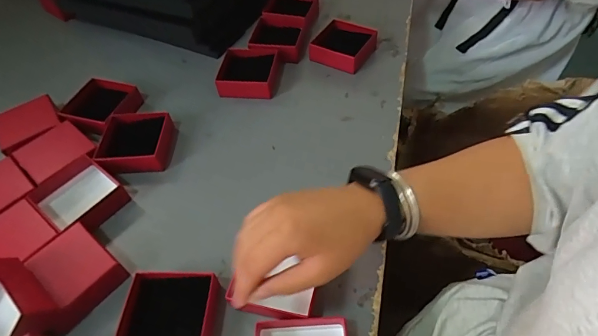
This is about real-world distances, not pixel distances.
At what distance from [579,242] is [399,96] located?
40.5cm

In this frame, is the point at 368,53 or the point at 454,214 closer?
the point at 454,214

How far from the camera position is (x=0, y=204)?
48.5cm

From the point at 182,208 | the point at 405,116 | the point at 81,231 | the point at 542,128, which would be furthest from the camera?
the point at 405,116

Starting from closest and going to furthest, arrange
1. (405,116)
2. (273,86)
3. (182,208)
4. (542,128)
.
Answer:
(542,128) → (182,208) → (273,86) → (405,116)

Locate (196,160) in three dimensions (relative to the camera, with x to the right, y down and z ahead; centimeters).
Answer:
(-14.7, -1.1, 54.9)

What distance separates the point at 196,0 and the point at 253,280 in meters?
0.555

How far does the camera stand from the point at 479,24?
0.922 metres

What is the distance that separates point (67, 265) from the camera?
42.2cm

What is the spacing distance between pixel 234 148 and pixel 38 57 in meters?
0.520

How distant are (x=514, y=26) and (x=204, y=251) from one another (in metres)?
0.830

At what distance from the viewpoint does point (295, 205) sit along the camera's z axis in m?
0.288

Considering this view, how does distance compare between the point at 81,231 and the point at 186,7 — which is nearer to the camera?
the point at 81,231

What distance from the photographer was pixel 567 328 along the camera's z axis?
217mm

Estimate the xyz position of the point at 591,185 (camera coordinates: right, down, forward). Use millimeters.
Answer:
(201, 12, 264)

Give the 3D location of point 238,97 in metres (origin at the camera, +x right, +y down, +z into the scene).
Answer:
(-0.098, -0.114, 0.623)

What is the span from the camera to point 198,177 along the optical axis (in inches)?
20.85

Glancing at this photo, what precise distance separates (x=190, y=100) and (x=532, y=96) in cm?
68.6

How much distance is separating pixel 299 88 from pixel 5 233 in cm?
44.2

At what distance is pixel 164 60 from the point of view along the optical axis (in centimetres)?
71.9

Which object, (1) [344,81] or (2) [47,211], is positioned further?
(1) [344,81]

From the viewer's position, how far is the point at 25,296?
0.369 metres

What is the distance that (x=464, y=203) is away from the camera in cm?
35.8
